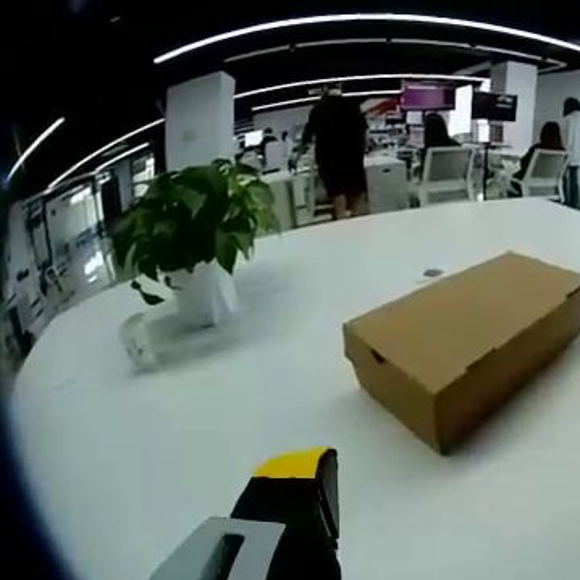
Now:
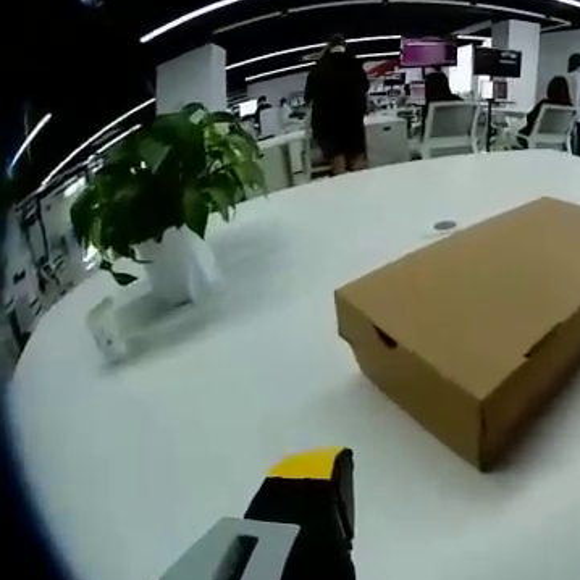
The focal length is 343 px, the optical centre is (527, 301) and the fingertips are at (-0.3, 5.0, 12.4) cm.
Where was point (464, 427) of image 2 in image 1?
[425, 417]
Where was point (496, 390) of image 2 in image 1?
[447, 388]
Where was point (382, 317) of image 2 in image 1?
[376, 342]
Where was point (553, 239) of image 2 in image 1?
[507, 289]
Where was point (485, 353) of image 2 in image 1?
[442, 365]
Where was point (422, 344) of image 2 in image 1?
[402, 361]
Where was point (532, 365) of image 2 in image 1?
[475, 376]
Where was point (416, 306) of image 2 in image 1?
[400, 336]
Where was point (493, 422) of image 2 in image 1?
[447, 413]
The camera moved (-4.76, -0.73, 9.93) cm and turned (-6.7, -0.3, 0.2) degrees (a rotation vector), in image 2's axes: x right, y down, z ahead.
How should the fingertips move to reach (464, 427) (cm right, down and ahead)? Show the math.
In image 1: (425, 417)
Lens distortion: too large to triangulate
Depth ≈ 19.5 cm
Right of the camera ≈ -3.8 cm
Down from the camera ≈ 7.6 cm
Offset = (right, down, depth) - fingertips = (-3.8, 7.6, 19.5) - (-0.3, 5.0, 12.4) = (-3.5, 2.6, 7.1) cm
If I closed now, would that point be between the fingertips? no
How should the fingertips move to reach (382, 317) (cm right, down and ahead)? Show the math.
In image 1: (376, 342)
Lens distortion: too large to triangulate
Depth ≈ 21.3 cm
Right of the camera ≈ -9.6 cm
Down from the camera ≈ 1.0 cm
Offset = (right, down, depth) - fingertips = (-9.6, 1.0, 21.3) - (-0.3, 5.0, 12.4) = (-9.3, -4.0, 8.9) cm
If I closed now, would that point be between the fingertips? no
